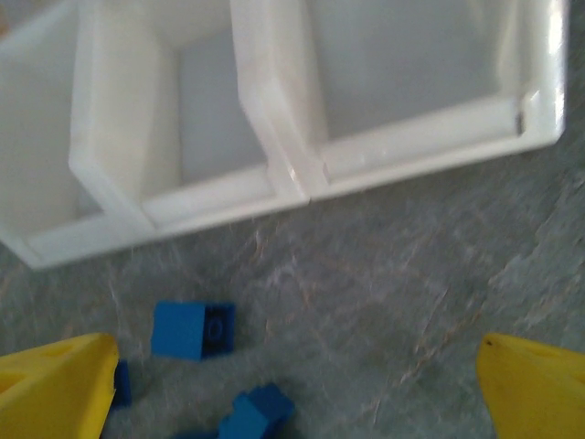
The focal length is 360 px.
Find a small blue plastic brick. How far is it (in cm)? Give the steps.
Pixel: (192, 329)
Edge pixels: (154, 329), (233, 332)
Span in pixels = √((233 - 154)² + (332 - 329)²) = 79 px
Actual span ≈ 4.9 cm
Depth = focal length · actual span / span in pixels = 360 · 4.9 / 79 = 22.3 cm
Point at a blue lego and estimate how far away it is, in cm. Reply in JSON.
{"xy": [122, 397], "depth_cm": 25.5}
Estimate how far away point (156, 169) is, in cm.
25.0
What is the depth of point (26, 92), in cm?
29.9
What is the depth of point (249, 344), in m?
0.225
